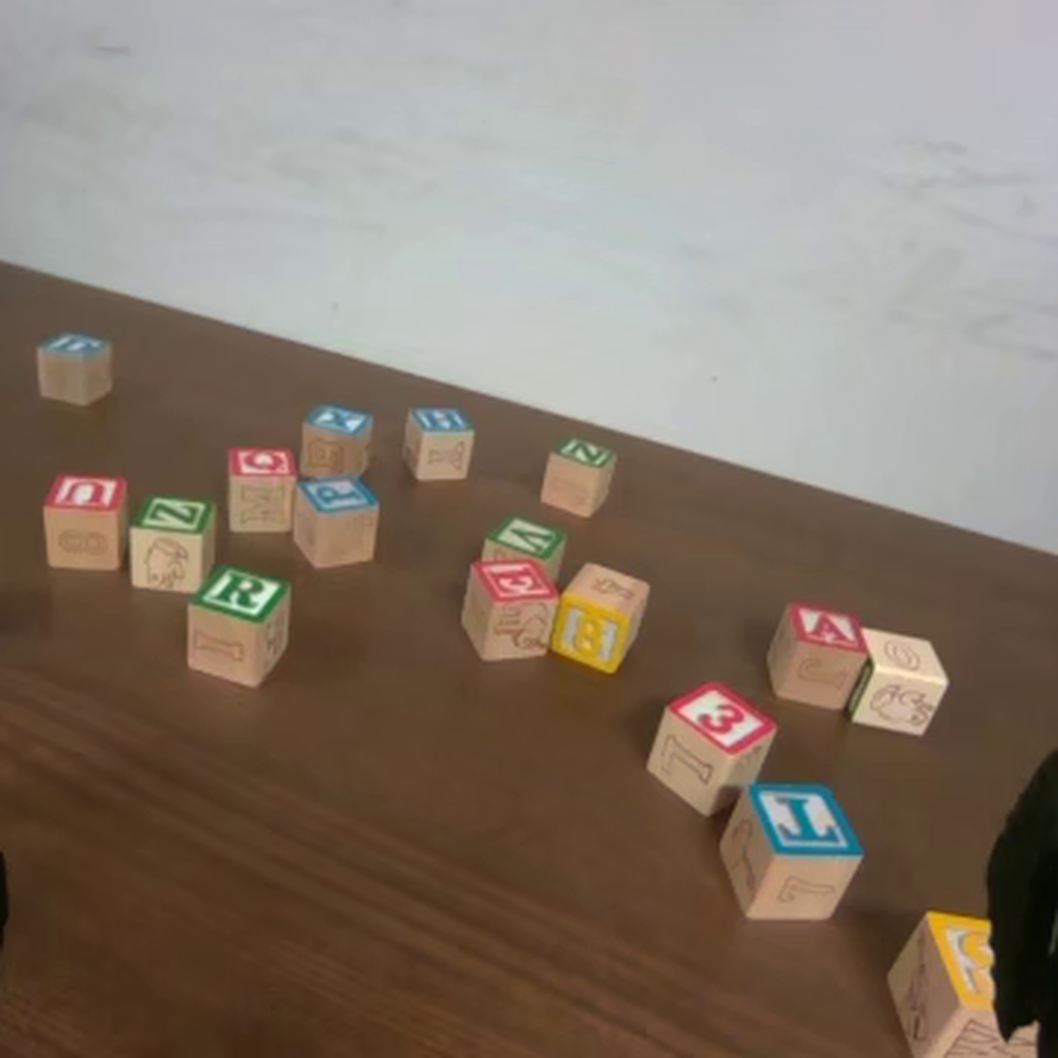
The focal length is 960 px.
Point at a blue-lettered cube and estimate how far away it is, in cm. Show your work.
Position in the image: (336, 512)
Edge pixels: (336, 477), (336, 565)
Size in pixels = 565 - 477 = 88 px
Physical size: about 4.2 cm
Distance from the camera = focal length * physical size / size in pixels = 960 * 4.2 / 88 = 45.8 cm
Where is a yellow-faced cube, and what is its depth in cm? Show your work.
Position in the image: (606, 598)
Edge pixels: (582, 660), (616, 572)
Size in pixels = sqrt((616 - 582)^2 + (660 - 572)^2) = 94 px
Physical size: about 4.0 cm
Distance from the camera = focal length * physical size / size in pixels = 960 * 4.0 / 94 = 40.9 cm
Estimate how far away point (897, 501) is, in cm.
59.3
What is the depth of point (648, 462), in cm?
59.8
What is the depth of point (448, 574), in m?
0.458
